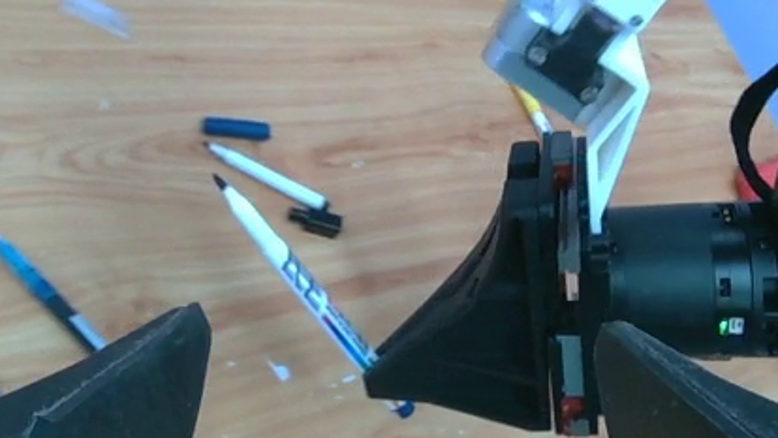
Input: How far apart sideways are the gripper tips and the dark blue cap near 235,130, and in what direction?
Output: left 11.0 cm
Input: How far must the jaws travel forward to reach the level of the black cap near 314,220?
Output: 22.0 cm
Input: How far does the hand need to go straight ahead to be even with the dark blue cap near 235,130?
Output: 26.6 cm
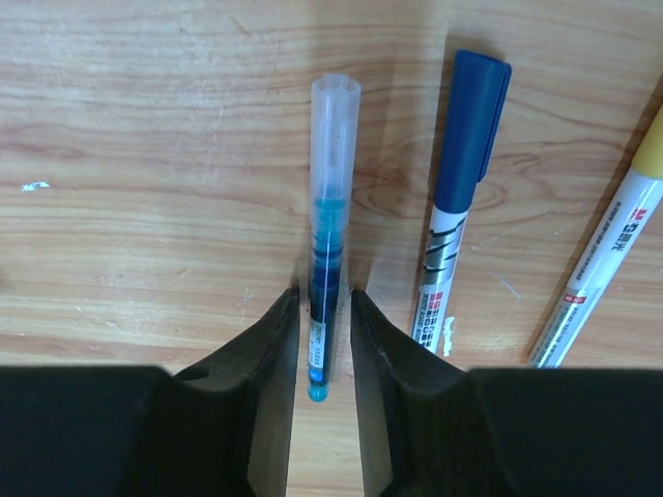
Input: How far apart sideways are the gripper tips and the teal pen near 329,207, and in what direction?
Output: right 0.7 cm
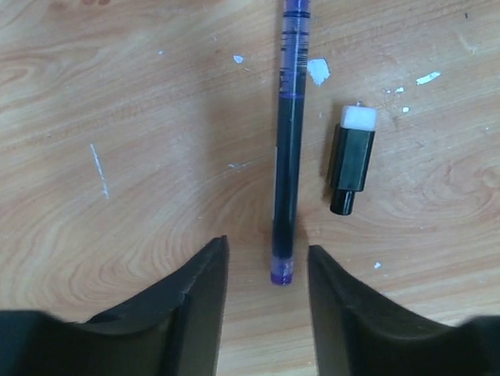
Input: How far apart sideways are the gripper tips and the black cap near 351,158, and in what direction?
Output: right 3.1 cm
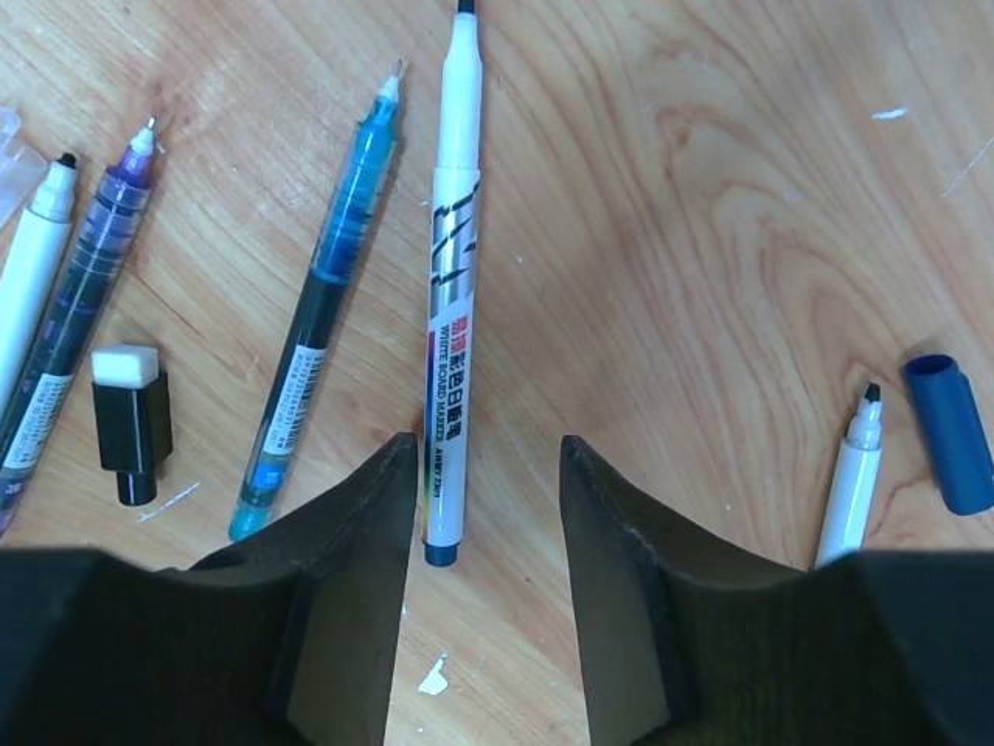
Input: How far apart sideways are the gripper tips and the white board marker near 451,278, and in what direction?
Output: left 0.3 cm
